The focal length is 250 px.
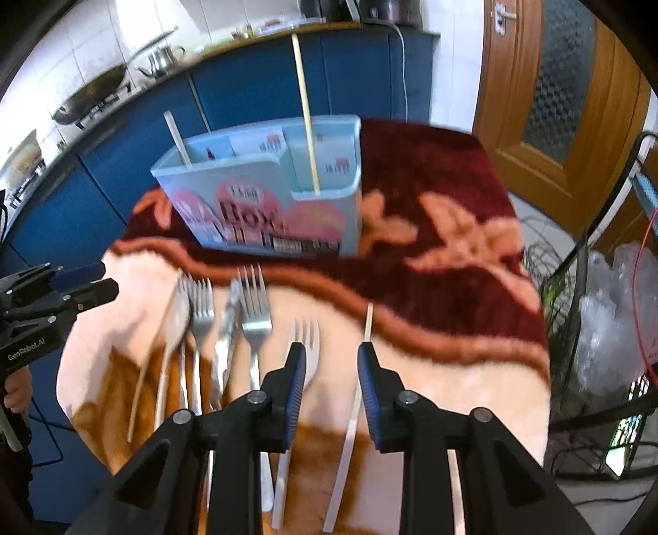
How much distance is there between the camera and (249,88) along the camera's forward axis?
582 mm

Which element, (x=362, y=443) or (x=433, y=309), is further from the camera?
(x=433, y=309)

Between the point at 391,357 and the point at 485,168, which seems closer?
the point at 391,357

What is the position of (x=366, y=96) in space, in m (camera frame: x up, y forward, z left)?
(0.829, 0.872, -0.161)

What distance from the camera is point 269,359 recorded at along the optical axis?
0.187 m

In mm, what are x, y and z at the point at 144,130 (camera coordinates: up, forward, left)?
(432, 457, 516)

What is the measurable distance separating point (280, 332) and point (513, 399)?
19.6 centimetres

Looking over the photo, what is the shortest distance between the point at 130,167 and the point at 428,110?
152.2cm

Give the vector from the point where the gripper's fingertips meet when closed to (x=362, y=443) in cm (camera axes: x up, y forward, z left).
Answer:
(-7.1, 1.8, -2.1)

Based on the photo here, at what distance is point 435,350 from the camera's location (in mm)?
174

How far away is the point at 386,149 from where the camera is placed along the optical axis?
32.2 cm

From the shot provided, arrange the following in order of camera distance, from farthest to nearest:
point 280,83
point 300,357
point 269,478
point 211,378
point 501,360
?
point 280,83 > point 211,378 > point 501,360 > point 269,478 > point 300,357

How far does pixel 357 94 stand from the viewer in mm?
843

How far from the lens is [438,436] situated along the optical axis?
0.059m

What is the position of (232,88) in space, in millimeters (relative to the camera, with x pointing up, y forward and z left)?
(595, 547, 296)

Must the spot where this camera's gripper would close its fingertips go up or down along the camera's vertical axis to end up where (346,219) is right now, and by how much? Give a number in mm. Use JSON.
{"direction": "up", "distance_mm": 89}

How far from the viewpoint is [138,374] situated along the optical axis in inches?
7.40

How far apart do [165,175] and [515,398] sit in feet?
1.142

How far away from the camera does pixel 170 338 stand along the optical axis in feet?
0.664

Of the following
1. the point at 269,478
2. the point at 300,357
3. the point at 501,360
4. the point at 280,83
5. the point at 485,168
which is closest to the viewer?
the point at 300,357

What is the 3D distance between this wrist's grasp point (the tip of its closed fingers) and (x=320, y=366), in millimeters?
56

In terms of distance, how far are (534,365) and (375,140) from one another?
1.179 ft

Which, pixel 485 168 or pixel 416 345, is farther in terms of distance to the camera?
pixel 485 168

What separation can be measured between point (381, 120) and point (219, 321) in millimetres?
420

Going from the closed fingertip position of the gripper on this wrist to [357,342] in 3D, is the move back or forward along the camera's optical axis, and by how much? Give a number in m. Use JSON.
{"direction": "forward", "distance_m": 0.057}

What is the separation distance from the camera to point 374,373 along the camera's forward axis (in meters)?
0.096

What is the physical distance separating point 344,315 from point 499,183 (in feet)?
0.926
